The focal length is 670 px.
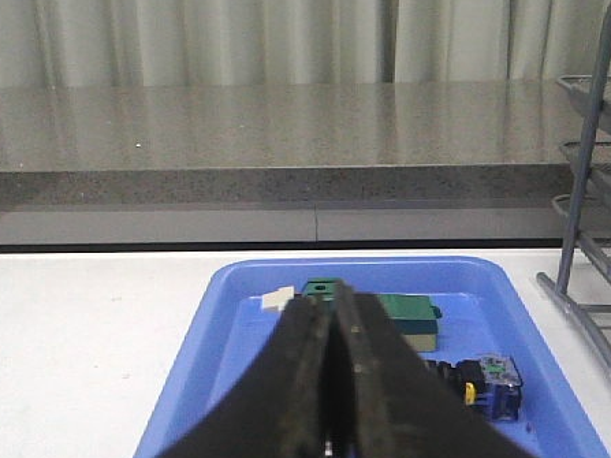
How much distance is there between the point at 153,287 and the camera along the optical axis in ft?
2.207

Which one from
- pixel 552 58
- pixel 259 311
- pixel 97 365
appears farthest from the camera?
pixel 552 58

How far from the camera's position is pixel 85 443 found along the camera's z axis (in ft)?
1.502

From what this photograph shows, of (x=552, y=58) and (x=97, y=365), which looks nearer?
(x=97, y=365)

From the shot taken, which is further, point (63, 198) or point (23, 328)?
point (63, 198)

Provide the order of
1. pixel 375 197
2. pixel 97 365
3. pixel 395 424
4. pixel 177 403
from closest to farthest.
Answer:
pixel 395 424 < pixel 177 403 < pixel 97 365 < pixel 375 197

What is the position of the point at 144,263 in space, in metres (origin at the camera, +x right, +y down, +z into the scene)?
(-0.173, 0.036, 0.731)

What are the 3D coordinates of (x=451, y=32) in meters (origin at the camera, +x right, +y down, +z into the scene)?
(0.273, -0.367, 1.222)

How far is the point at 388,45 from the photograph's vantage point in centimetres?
125.5

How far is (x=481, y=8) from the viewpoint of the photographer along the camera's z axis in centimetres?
119.9

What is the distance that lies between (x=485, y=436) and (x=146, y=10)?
4.203ft

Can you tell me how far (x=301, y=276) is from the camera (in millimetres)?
635

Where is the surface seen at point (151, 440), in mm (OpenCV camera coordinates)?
(-91, 124, 411)

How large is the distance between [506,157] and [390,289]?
21.4cm

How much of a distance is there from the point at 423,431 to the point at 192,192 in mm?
676

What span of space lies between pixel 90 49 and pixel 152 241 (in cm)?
68.5

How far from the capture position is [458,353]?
53.0 centimetres

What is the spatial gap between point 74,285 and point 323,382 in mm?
629

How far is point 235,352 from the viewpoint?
1.795 ft

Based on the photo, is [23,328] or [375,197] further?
[375,197]

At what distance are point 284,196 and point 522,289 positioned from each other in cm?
26.4

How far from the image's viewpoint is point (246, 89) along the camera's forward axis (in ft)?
4.052

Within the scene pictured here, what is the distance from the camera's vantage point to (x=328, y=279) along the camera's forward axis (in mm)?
566
